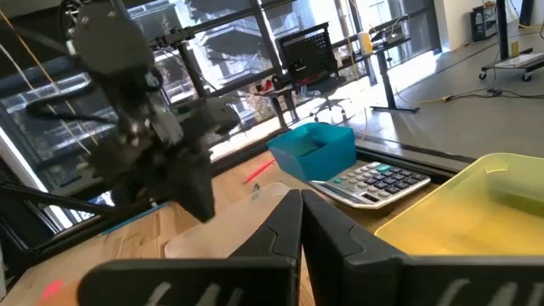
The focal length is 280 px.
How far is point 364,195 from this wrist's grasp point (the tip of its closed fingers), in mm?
300

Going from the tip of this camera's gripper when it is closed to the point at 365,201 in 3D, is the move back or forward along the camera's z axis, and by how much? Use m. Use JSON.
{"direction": "forward", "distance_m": 0.260}

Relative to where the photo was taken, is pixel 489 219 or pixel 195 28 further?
pixel 195 28

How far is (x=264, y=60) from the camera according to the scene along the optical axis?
3.64 metres

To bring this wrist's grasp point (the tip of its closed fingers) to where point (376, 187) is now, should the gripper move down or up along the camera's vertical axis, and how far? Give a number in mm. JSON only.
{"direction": "down", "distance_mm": 31}

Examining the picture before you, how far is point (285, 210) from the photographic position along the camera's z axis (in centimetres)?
8.3

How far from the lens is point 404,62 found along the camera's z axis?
4.40 metres

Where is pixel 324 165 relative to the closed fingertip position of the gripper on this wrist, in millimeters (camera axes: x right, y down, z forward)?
(77, 4, 405)

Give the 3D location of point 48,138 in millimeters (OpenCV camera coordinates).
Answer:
(-2470, -153, 2942)

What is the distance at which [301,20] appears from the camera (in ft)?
12.00

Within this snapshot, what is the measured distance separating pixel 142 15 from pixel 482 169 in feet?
12.36

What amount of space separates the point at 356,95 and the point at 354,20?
1.15m

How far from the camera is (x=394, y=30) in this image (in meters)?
2.71

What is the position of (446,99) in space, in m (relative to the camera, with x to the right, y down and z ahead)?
(1.791, -0.564, 2.897)

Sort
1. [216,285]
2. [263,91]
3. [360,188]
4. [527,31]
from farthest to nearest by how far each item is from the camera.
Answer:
[527,31] → [263,91] → [360,188] → [216,285]

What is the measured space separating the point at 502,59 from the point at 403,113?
126.4 cm

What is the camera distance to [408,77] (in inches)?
159.36

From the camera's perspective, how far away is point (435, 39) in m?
4.51

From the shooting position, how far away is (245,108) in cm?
355.5

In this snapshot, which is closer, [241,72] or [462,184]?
[462,184]

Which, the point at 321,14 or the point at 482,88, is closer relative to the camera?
the point at 482,88

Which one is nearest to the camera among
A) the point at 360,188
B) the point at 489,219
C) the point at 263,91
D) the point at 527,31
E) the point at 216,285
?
the point at 216,285

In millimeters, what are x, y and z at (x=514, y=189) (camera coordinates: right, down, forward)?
(258, 39, 297)

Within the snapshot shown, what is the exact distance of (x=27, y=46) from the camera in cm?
266.5

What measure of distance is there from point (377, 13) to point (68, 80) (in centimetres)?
413.9

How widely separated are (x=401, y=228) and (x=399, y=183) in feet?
0.36

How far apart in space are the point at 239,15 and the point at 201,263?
385.4 cm
